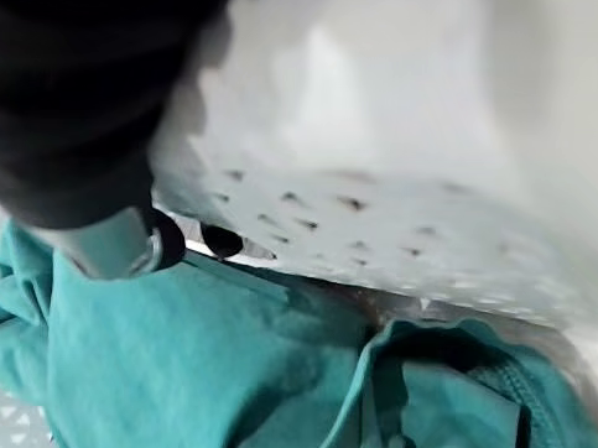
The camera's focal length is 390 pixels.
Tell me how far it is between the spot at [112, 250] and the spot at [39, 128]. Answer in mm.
About 34 millimeters

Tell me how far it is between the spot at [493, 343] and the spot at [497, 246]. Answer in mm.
About 69 millimeters

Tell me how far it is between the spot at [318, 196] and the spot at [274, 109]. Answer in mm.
About 16 millimeters

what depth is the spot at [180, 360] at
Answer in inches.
About 5.6 inches

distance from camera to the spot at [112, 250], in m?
About 0.084 meters

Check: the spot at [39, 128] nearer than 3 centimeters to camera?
No

